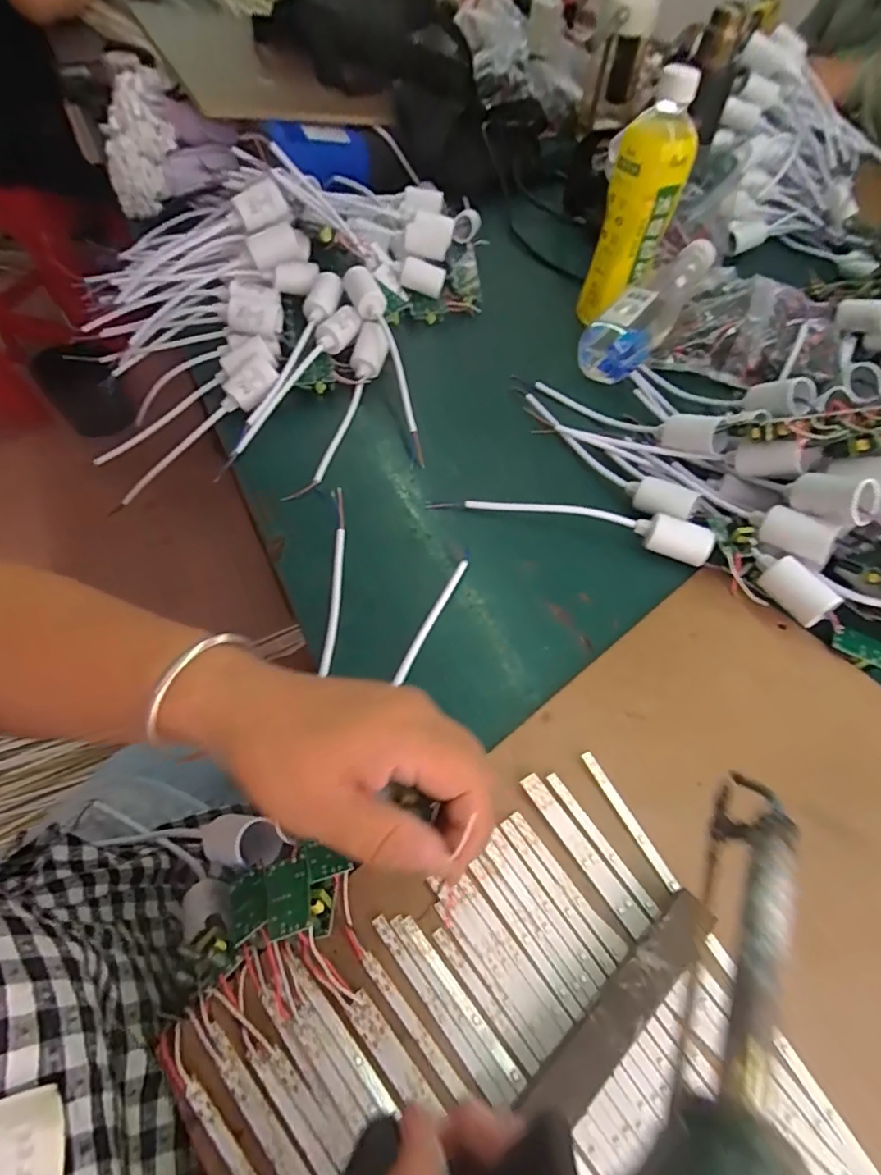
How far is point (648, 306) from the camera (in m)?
0.51
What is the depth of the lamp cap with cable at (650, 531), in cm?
41.4
